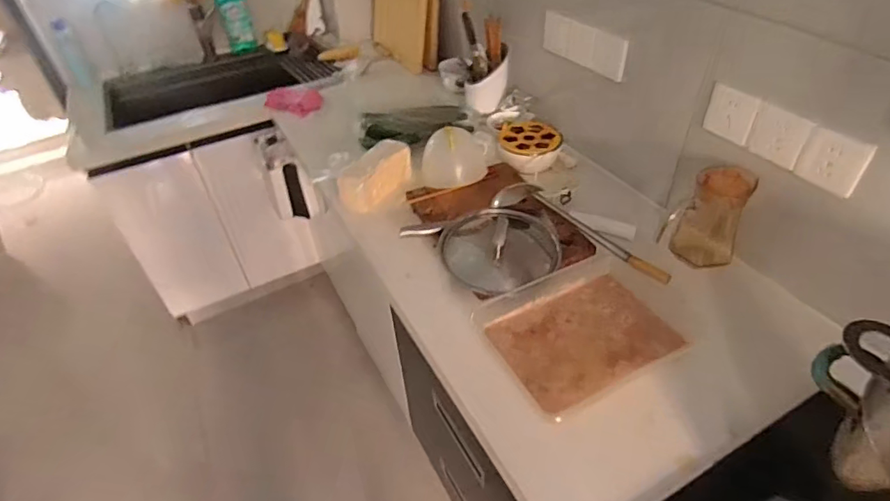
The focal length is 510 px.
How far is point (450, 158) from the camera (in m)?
1.105
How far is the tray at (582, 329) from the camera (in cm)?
83.2
